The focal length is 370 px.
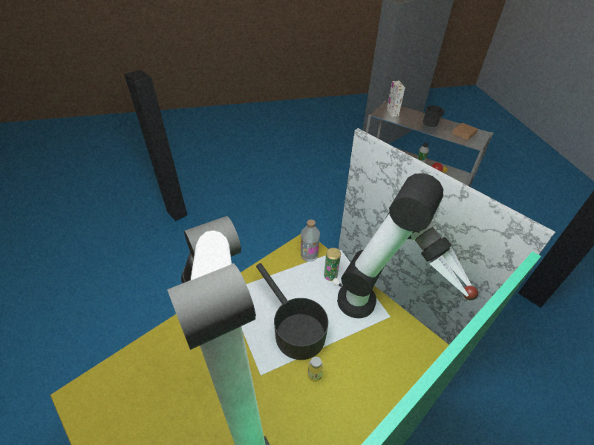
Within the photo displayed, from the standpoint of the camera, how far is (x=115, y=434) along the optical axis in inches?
40.03

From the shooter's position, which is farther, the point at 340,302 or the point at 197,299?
the point at 340,302

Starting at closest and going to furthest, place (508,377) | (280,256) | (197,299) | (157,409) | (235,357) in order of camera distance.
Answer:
(197,299) → (235,357) → (157,409) → (280,256) → (508,377)

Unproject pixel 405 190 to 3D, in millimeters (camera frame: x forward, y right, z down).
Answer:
(897, 259, -76)

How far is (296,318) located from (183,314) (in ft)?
2.885

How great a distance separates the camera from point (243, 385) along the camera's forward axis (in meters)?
0.582

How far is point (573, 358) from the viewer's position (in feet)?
6.650

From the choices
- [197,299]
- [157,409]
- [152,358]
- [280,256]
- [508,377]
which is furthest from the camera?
[508,377]

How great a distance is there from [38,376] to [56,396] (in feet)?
3.543

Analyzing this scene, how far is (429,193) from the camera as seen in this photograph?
2.904 feet

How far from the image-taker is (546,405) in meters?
1.851

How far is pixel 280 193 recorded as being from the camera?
2981mm

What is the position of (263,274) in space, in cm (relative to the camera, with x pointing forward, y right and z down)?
(126.6, -11.4, 17.5)

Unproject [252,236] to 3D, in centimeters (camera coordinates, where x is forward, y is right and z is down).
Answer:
(264.2, -31.2, 9.7)

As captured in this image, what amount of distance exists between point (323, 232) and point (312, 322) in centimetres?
144.8

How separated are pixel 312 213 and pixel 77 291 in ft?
5.356

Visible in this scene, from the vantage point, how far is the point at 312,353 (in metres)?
1.157

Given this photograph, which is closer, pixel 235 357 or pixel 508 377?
pixel 235 357

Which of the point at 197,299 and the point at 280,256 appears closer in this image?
the point at 197,299

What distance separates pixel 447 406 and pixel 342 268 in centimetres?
100.8

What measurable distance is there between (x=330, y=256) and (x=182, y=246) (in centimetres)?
155.0

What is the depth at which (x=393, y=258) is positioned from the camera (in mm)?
1627

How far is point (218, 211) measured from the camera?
2823mm
